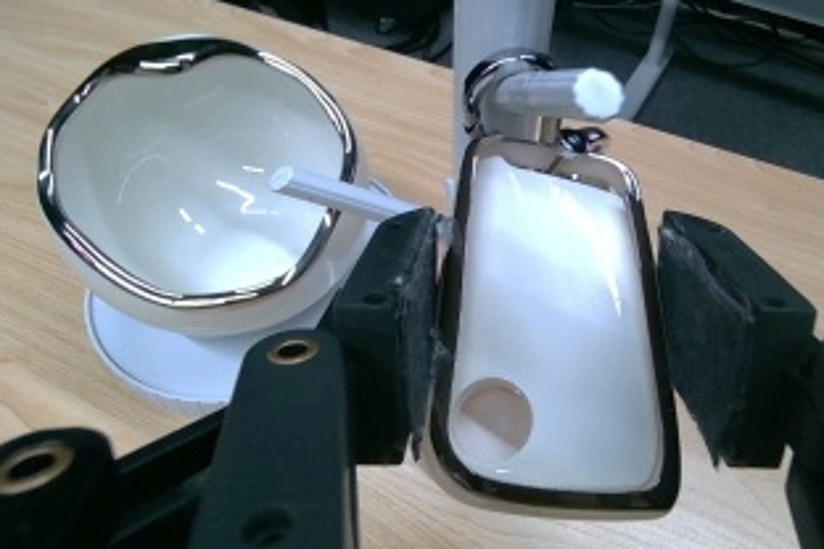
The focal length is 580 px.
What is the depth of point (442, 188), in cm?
37.3
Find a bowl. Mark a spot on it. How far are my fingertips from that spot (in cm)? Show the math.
Where the fingertips would meet: pixel (546, 270), depth ≈ 11.2 cm
Bowl: pixel (212, 257), depth ≈ 29.5 cm
Ahead = object depth - fingertip depth = 29.5 - 11.2 = 18.3 cm
Right of the fingertips ≈ -15.8 cm
Down from the fingertips ≈ 0.4 cm
Total distance = sqrt(ahead^2 + right^2 + down^2) = sqrt(18.3^2 + (-15.8)^2 + 0.4^2) = 24.2 cm
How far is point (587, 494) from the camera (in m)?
0.080
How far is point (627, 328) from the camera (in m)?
0.091
